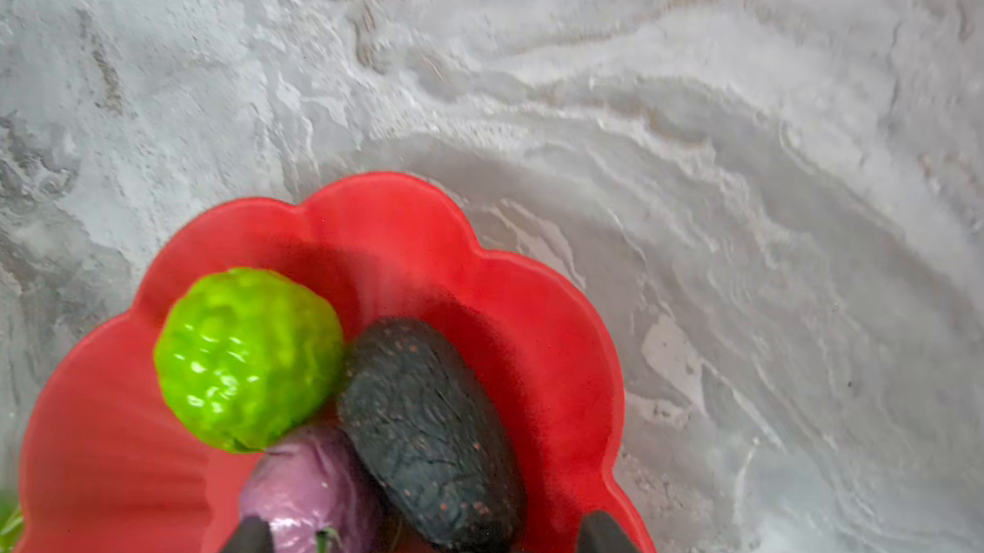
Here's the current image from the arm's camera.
**Question:** Someone who gets it wrong says the bumpy lime-green ball is on which side of the gripper in the camera view, right or left?
**Answer:** right

**Question:** Suppose someone nudged the bumpy lime-green ball farther from the gripper. In the camera's view, would it shift right or left?
**Answer:** left

